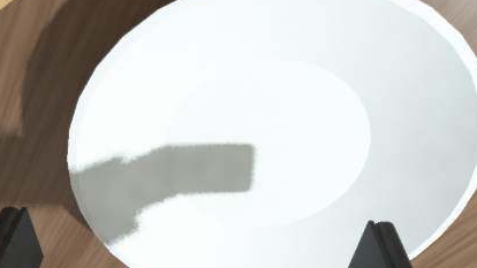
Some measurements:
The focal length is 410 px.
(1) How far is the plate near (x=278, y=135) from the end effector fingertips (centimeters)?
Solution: roughly 5.2 cm
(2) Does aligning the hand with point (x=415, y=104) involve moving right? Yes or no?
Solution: yes
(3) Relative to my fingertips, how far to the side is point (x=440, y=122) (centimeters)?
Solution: right 7.9 cm
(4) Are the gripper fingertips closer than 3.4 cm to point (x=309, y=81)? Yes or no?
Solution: no
